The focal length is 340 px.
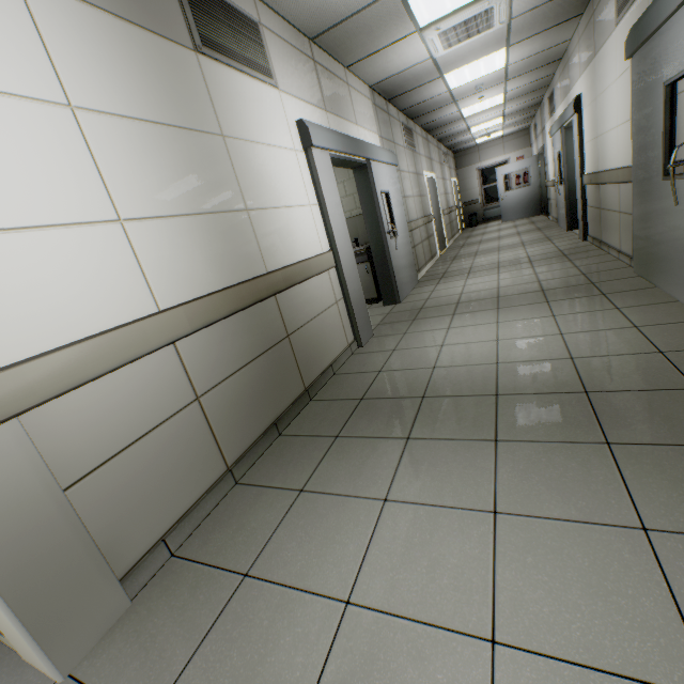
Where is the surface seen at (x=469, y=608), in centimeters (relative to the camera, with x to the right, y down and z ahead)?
(43, 90, 115)

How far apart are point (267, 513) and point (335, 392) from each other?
4.31 ft

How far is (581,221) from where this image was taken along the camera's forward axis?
243 inches

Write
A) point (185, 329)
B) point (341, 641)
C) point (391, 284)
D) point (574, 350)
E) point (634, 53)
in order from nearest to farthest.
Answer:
point (341, 641) < point (185, 329) < point (574, 350) < point (634, 53) < point (391, 284)

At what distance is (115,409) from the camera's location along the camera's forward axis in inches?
61.9

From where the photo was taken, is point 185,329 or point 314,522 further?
point 185,329

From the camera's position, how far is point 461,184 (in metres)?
15.8

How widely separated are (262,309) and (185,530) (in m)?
1.47

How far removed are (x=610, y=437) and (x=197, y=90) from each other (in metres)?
3.14

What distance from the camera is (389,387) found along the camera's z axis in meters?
2.83

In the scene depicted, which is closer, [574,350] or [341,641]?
[341,641]

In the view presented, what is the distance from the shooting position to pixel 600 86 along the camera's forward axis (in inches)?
180

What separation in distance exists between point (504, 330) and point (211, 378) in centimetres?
270

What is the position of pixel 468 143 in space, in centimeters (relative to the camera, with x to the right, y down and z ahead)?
(508, -796, 1373)

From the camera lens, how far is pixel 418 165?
8227 millimetres

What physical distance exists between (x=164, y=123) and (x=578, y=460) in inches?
111

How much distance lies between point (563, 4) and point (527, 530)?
253 inches

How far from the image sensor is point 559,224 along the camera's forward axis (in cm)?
869

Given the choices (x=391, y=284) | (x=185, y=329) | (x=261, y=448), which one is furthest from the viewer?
(x=391, y=284)

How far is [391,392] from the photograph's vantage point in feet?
8.96

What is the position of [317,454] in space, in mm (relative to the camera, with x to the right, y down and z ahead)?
(-155, 727, 2205)

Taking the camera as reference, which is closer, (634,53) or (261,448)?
(261,448)

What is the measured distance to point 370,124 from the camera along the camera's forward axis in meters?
5.29
